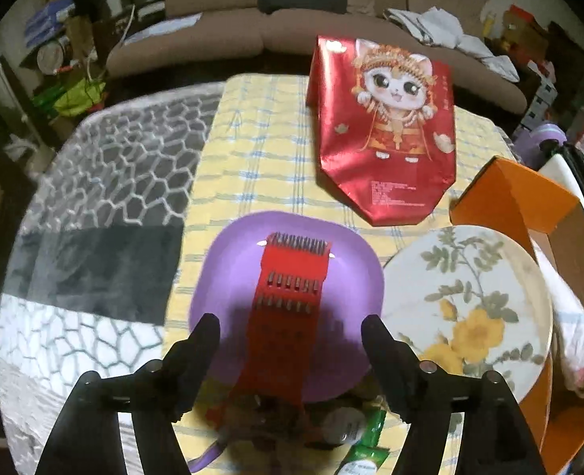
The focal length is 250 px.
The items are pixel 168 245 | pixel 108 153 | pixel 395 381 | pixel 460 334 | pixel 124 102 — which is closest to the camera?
pixel 395 381

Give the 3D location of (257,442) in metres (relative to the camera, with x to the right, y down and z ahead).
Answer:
(-0.024, 0.141, 0.125)

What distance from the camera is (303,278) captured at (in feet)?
0.558

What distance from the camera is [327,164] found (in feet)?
0.667

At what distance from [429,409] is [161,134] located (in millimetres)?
354

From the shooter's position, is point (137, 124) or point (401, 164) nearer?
point (401, 164)

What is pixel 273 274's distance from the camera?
16.9cm

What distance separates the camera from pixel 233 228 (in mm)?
186

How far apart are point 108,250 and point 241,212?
0.464 feet

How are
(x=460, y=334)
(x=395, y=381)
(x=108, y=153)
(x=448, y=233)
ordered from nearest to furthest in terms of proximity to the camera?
(x=395, y=381) → (x=460, y=334) → (x=448, y=233) → (x=108, y=153)

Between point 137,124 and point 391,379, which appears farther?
point 137,124

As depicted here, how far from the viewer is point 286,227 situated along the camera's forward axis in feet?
0.633

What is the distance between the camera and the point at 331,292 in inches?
6.99

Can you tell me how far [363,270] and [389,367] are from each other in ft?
0.361

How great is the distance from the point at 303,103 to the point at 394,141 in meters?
0.154

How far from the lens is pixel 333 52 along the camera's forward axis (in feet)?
0.573

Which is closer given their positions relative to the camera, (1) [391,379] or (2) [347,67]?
(1) [391,379]

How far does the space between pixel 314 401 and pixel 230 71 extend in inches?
34.90

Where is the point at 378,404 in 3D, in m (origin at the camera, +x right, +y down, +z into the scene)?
(0.063, 0.119, 0.139)

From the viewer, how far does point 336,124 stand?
0.638 ft

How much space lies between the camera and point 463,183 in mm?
248

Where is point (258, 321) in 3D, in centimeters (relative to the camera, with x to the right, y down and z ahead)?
(-2.1, 5.3, 14.9)

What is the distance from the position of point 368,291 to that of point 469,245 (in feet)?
0.275
